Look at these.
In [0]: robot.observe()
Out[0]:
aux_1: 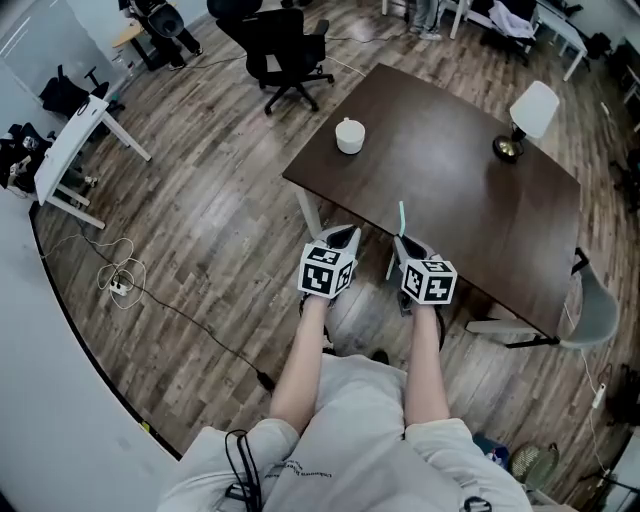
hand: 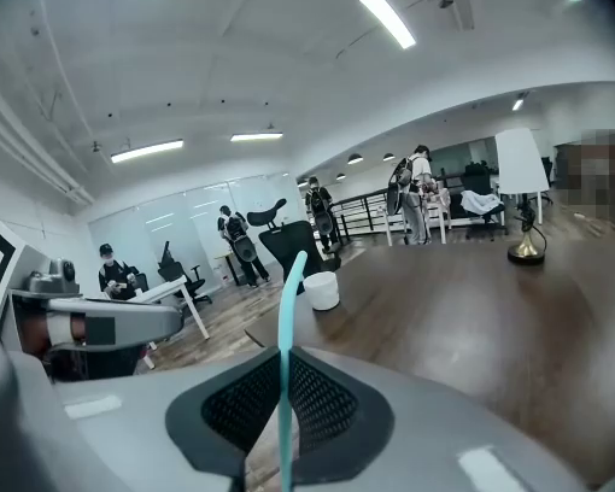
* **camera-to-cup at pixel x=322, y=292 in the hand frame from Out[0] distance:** 0.49 meters
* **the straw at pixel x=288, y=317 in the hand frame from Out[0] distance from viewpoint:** 0.10 meters
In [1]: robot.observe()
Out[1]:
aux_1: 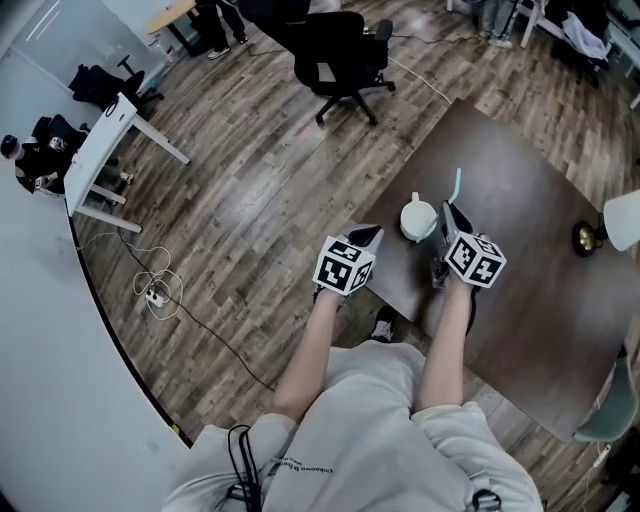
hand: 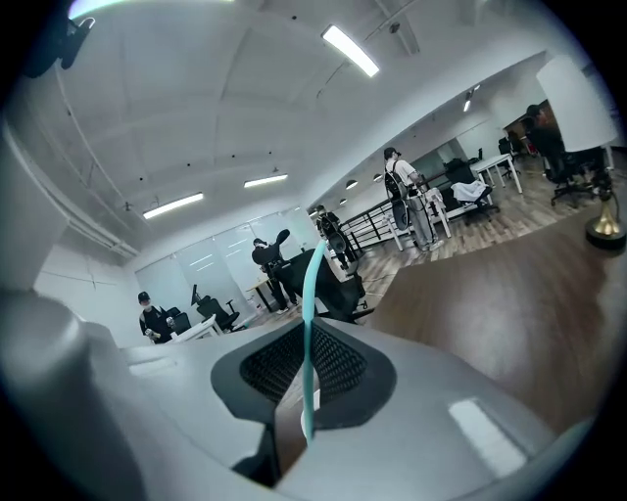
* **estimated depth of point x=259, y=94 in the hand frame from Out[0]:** 3.10 meters
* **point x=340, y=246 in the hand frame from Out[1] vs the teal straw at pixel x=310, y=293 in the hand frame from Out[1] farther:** Point x=340, y=246 in the hand frame from Out[1]
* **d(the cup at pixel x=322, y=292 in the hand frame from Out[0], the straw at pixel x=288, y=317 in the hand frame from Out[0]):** 0.40 meters
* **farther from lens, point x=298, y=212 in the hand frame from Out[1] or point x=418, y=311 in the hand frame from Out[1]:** Point x=298, y=212 in the hand frame from Out[1]
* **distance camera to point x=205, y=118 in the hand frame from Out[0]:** 3.00 meters
